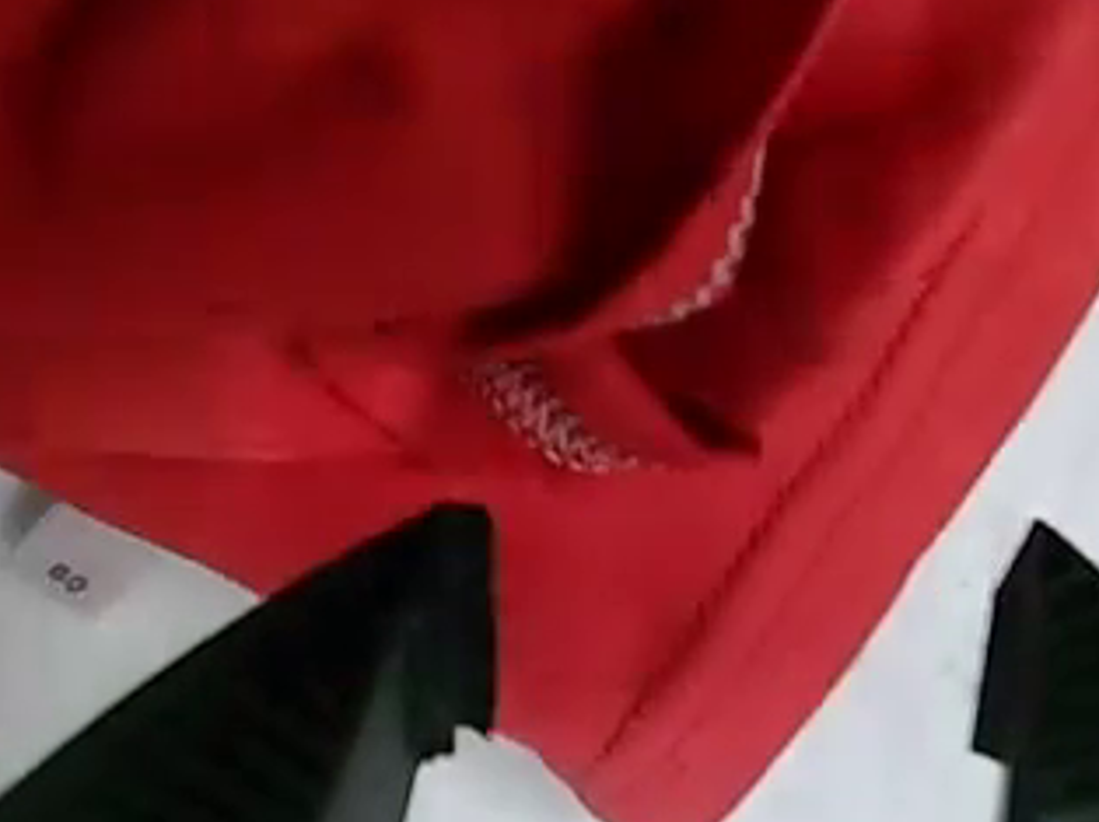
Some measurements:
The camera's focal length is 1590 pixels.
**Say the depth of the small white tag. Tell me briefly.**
Roughly 18.8 centimetres.

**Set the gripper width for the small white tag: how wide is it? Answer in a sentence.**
It measures about 1.4 centimetres.

